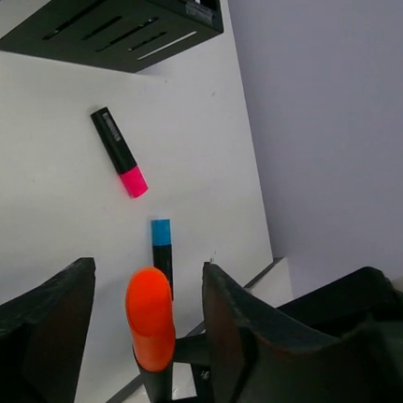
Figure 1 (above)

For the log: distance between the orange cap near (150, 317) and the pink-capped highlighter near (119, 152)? 30.3 cm
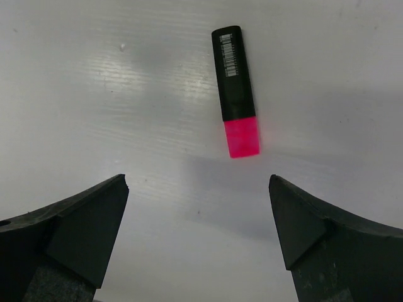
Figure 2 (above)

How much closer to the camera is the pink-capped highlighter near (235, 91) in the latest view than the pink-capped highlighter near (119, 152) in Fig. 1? 20.8 cm
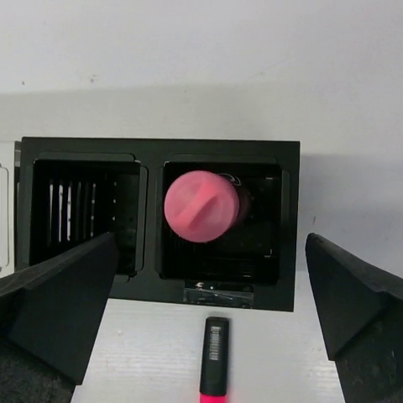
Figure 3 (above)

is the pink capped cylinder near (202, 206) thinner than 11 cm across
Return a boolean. True
